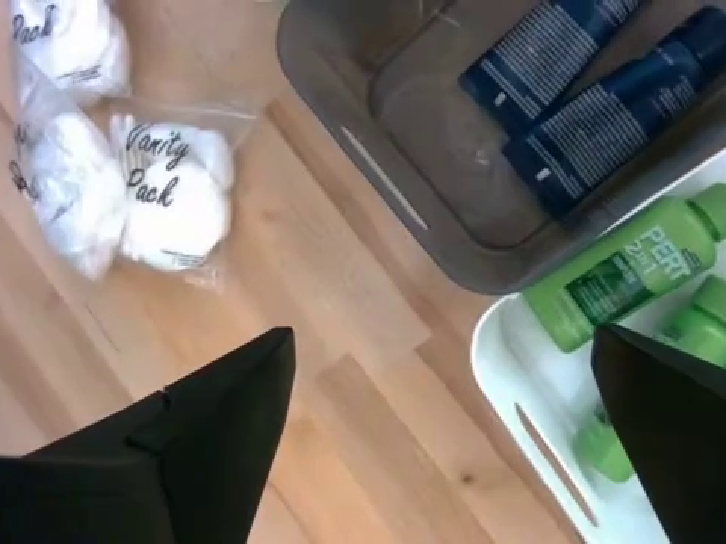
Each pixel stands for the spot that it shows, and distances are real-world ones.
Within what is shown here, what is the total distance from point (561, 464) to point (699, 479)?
13.1 cm

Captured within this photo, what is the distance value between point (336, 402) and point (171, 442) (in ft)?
0.73

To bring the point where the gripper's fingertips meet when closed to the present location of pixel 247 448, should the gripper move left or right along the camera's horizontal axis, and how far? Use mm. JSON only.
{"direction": "left", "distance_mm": 40}

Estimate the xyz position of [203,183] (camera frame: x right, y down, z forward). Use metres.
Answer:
(-0.084, -0.047, 0.270)

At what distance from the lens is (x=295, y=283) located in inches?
11.12

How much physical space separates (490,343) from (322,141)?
0.14 meters

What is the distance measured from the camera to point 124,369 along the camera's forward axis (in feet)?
1.05

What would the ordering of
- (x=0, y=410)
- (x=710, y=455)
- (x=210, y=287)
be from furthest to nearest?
1. (x=0, y=410)
2. (x=210, y=287)
3. (x=710, y=455)

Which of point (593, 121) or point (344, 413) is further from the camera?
point (344, 413)

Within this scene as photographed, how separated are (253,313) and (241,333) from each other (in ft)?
0.05

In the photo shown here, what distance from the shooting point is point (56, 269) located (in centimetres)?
32.8

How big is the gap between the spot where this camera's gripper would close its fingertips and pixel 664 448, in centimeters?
4.3

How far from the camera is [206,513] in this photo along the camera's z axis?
7.3 centimetres

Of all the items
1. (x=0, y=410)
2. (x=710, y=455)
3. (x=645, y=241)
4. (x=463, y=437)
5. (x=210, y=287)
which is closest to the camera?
(x=710, y=455)

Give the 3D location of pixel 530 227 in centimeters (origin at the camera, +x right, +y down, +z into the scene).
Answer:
(8.5, -2.3, 24.3)

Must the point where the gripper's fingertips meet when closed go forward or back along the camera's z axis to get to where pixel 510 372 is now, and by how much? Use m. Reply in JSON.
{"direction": "forward", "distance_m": 0.105}

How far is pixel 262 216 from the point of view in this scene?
285 mm

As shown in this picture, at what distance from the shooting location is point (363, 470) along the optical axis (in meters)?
0.28

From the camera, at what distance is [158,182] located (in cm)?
27.5

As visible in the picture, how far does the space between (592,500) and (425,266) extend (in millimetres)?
133

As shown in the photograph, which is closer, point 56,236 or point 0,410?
point 56,236

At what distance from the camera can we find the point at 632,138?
0.21m

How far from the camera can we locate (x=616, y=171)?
220mm

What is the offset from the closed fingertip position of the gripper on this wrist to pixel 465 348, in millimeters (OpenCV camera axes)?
(34, 22, 150)

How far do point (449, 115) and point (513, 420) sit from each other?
0.15 meters

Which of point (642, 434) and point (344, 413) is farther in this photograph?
point (344, 413)

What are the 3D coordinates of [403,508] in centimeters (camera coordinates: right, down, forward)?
(2.3, 13.2, 27.5)
